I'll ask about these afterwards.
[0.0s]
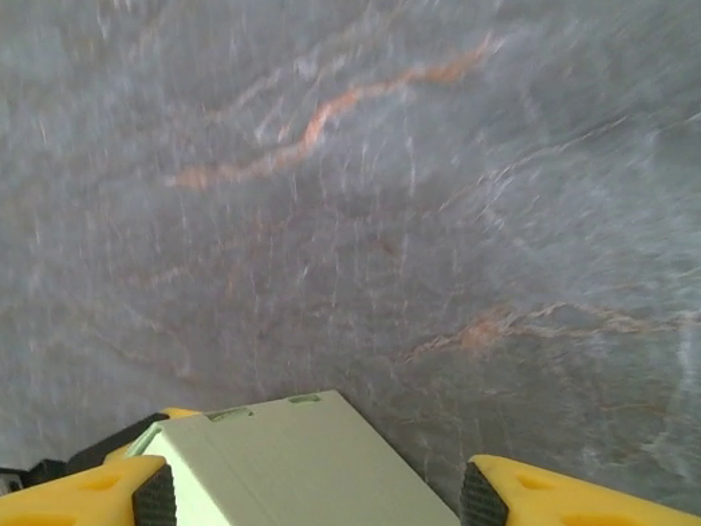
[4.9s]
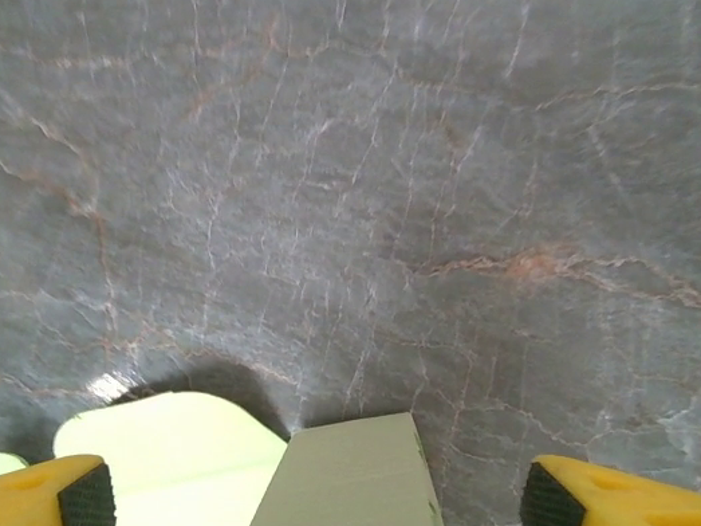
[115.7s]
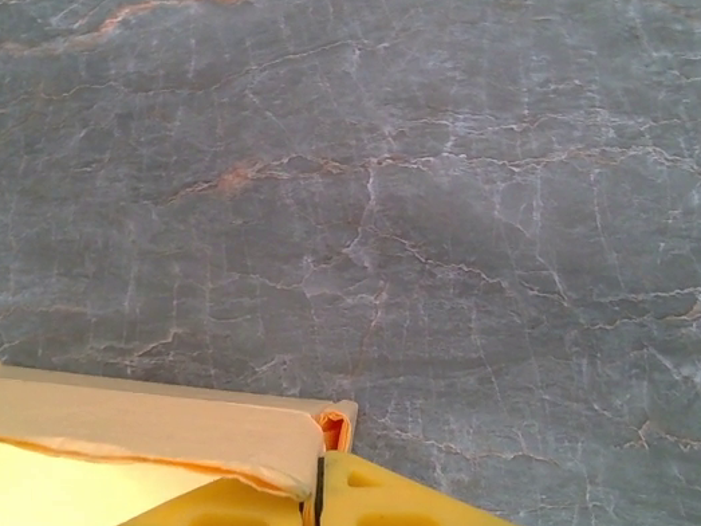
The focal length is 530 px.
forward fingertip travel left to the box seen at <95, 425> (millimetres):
7
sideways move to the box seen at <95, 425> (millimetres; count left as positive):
41
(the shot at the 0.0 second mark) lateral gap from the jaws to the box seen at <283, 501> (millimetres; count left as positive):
9
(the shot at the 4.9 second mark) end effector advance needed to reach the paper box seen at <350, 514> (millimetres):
9
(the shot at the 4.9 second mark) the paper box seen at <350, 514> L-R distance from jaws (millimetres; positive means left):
-7
